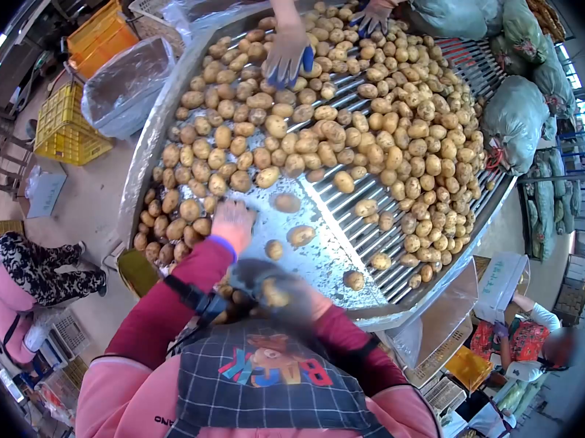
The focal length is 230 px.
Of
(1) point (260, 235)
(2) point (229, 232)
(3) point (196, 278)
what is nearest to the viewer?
(3) point (196, 278)

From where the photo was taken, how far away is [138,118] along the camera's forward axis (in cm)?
66.5

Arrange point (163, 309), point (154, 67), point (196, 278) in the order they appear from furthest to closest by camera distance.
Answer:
point (154, 67)
point (196, 278)
point (163, 309)

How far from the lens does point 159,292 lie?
0.295 metres

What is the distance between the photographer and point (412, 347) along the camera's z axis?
1.898 ft

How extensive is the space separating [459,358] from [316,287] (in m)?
1.799

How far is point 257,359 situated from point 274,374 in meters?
0.034

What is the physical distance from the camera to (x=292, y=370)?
0.764 ft

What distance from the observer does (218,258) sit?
36.9 cm

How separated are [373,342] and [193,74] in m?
0.720

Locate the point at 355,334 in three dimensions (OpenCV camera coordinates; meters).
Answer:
(0.123, 0.226, 0.385)

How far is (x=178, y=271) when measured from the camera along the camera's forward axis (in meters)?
0.336

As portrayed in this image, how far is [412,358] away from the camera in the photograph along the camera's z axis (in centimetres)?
56.1

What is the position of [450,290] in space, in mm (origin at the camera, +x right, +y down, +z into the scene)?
(647, 298, 718)

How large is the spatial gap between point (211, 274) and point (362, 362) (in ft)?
1.020

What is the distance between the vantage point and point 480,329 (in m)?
0.952

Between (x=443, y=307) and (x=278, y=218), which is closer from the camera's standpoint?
(x=278, y=218)

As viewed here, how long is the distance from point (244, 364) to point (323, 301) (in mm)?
229

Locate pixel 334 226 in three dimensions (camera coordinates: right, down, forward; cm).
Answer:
(10.3, 1.9, 54.6)

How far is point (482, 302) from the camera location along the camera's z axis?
35.50 inches

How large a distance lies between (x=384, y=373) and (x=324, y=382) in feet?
0.537

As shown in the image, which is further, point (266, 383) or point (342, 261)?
point (342, 261)

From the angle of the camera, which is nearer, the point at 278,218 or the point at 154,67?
the point at 278,218
